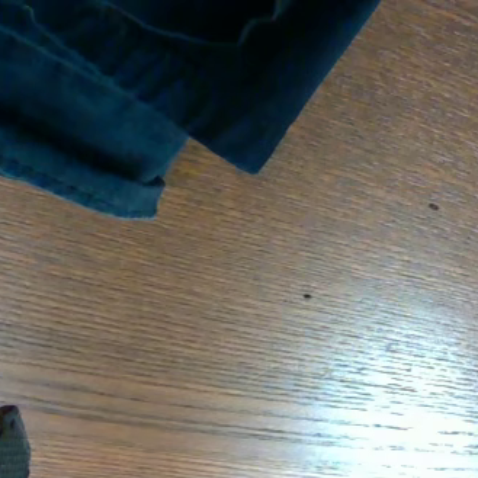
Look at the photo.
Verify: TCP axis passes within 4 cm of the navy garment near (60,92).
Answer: No.
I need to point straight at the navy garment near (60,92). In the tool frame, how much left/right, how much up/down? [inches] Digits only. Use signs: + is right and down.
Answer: [-1.7, -2.4]
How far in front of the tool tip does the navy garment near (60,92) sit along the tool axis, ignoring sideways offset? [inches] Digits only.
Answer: 1.4
